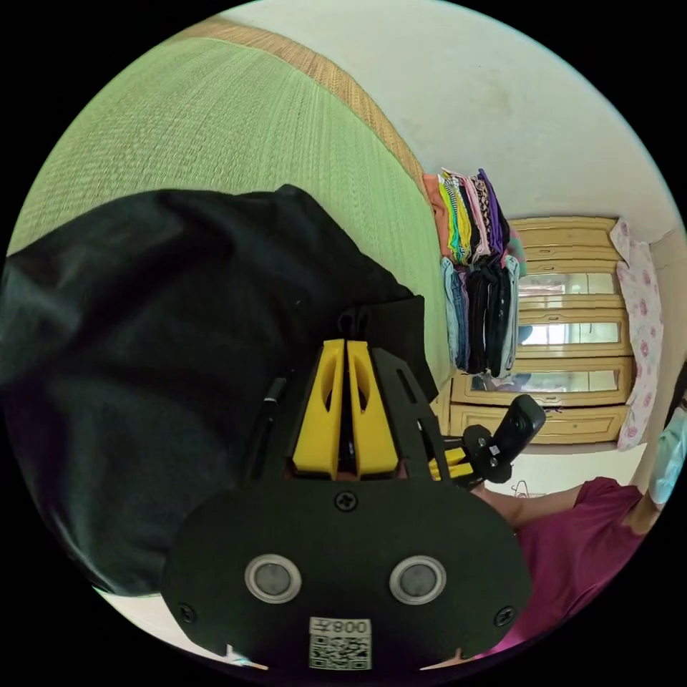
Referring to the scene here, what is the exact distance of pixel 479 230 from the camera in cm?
96.5

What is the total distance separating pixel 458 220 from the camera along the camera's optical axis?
1014 mm

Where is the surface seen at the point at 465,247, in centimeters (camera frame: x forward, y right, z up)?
(106.3, 75.8, 66.2)

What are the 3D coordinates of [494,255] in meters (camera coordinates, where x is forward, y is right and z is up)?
(0.988, 0.928, 0.603)

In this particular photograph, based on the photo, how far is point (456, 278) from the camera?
41.41 inches

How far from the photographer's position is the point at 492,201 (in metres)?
0.856

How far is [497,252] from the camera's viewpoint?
0.959m

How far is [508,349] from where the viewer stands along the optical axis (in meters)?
0.948

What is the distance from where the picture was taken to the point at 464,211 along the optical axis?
3.184ft

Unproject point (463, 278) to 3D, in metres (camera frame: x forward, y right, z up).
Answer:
(1.034, 0.687, 0.425)

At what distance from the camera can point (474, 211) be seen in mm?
939

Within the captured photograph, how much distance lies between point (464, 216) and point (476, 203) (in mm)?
126

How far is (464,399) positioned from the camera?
2599mm
